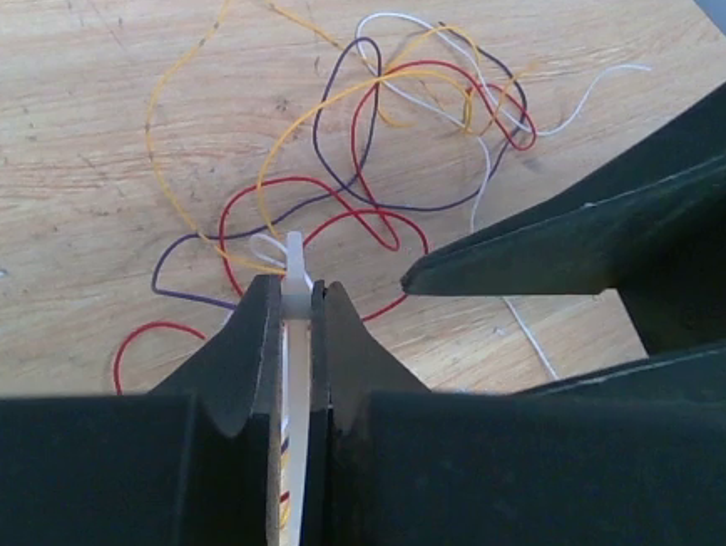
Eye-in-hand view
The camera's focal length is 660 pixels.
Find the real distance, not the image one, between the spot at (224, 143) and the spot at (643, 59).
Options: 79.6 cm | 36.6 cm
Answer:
36.6 cm
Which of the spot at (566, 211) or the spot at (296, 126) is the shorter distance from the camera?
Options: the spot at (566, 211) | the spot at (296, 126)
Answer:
the spot at (566, 211)
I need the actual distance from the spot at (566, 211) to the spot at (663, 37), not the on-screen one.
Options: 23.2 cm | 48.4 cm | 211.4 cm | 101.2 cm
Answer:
48.4 cm
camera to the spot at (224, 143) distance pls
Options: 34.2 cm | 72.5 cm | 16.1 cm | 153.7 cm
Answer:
34.2 cm
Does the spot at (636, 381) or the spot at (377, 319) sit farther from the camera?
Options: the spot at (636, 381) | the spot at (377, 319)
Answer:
the spot at (377, 319)
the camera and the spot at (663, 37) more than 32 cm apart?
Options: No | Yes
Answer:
Yes
